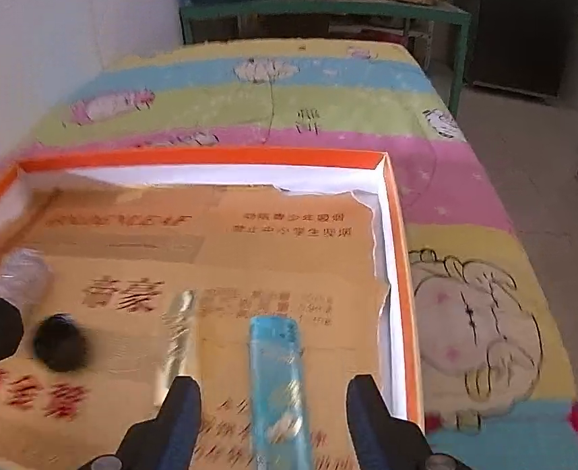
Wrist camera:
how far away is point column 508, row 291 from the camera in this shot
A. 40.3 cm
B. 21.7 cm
B.
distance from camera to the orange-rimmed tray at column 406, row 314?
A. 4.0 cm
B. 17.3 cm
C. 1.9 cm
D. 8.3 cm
B.
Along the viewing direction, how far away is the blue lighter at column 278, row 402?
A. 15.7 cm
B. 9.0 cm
A.
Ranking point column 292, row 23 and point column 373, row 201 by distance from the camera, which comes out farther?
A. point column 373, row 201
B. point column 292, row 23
B.
